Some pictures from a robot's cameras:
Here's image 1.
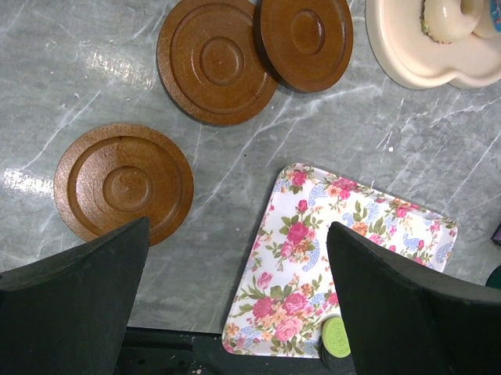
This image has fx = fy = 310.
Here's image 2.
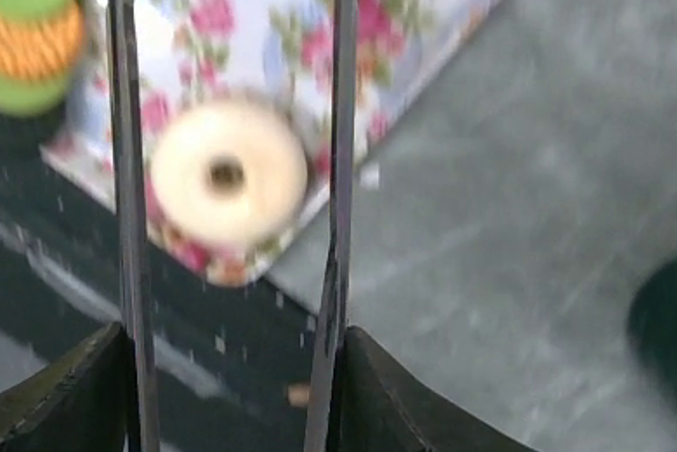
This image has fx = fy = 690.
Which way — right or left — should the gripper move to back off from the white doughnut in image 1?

left

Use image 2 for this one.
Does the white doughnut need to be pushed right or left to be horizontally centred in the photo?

right

